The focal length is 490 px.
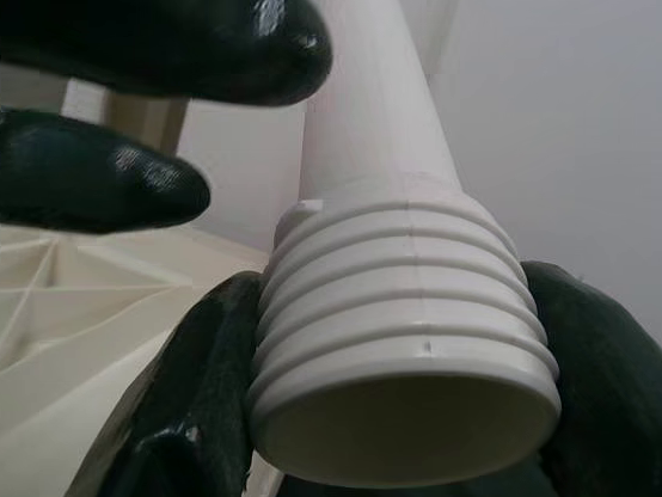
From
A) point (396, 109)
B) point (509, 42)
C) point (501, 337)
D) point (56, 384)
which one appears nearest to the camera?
point (501, 337)

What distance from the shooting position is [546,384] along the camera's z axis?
6.2 centimetres

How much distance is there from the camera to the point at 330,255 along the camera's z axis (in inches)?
2.81

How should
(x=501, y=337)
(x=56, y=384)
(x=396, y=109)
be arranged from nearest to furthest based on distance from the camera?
(x=501, y=337) → (x=396, y=109) → (x=56, y=384)

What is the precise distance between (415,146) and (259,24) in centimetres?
3.9

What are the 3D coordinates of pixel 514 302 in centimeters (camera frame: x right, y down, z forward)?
(2.5, 0.7, 6.5)

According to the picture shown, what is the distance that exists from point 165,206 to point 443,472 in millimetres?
77

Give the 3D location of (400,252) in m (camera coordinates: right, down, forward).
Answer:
(0.010, 0.001, 0.065)

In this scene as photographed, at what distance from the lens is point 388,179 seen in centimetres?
7.8

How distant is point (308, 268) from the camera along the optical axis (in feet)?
0.237

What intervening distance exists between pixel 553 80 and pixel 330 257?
0.530 m

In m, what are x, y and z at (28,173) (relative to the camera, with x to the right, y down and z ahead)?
(-0.064, -0.016, 0.103)

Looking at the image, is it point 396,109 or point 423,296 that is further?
point 396,109

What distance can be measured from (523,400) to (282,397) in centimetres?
3.2

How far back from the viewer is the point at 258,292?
0.087 meters

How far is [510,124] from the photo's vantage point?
51.8 centimetres

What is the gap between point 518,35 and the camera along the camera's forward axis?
50.2cm

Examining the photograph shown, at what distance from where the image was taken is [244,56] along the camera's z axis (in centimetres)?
6.2

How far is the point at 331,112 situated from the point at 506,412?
0.067 meters

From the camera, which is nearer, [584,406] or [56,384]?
[584,406]

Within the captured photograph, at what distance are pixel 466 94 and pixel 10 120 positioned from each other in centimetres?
48.5

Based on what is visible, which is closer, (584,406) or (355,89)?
(584,406)

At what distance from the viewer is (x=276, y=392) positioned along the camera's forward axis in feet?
0.207
